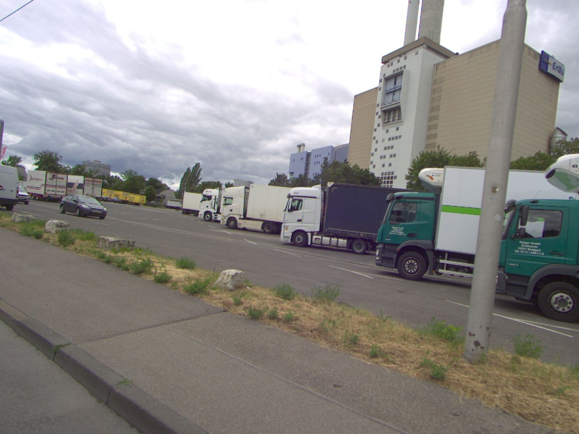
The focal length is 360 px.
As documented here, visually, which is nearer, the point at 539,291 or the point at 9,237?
the point at 539,291

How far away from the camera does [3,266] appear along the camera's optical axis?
6381 mm

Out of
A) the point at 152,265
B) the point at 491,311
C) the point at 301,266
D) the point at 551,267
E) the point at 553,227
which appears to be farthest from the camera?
the point at 301,266

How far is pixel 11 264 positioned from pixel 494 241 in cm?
771

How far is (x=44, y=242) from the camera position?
9.20 metres

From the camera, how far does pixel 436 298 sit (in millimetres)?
8740

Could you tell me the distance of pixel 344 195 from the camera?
21312 mm

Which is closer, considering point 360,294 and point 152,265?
point 152,265

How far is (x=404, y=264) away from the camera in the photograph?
12449 mm

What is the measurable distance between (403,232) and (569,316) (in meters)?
5.73

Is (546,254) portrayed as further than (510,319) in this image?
Yes

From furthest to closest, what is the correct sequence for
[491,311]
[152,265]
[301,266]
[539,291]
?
[301,266] → [539,291] → [152,265] → [491,311]

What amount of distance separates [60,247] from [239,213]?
23811 mm

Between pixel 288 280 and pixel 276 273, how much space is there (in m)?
1.11

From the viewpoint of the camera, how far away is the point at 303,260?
47.3 feet

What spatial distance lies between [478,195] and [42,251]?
12257mm

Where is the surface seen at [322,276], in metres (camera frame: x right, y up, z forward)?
(0.97, -1.67, 10.34)

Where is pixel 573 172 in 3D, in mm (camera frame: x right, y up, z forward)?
(6453, 977, 7825)

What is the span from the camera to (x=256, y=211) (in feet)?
104

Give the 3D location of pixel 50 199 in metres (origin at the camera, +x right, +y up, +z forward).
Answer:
(-32.40, 2.31, 50.34)

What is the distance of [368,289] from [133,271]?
213 inches

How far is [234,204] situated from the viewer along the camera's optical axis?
108 ft

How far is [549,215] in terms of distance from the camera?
31.0 feet
